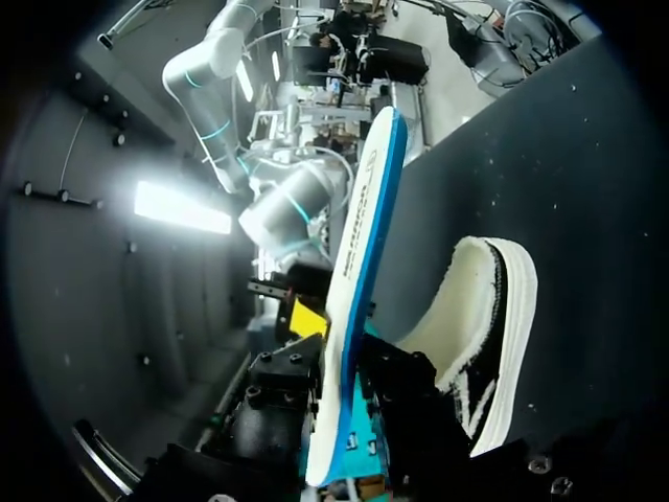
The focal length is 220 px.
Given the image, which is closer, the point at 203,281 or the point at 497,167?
the point at 497,167

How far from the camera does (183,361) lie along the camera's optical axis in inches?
108.55

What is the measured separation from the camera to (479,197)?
196 mm

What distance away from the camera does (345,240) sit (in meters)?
0.135

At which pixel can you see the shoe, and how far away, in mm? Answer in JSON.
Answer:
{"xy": [486, 325], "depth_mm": 119}

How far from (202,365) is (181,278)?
194.1cm

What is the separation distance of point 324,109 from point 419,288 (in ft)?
6.724

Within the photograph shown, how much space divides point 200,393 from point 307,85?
190.12 inches

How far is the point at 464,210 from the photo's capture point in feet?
0.735

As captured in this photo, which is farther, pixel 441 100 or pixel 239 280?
pixel 239 280

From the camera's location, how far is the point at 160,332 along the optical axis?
88.59 inches

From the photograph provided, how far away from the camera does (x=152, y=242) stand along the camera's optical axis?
6.877 feet

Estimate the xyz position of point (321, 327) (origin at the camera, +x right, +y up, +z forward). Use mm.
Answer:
(-12, -43, 130)

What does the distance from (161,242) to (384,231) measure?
3.362 m

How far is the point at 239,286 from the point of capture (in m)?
5.186

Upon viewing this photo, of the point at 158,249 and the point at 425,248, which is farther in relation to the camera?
the point at 158,249

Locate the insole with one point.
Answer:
(361, 242)

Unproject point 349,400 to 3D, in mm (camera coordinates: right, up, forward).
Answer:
(4, -65, 86)

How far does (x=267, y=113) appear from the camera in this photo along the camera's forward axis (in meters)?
1.773
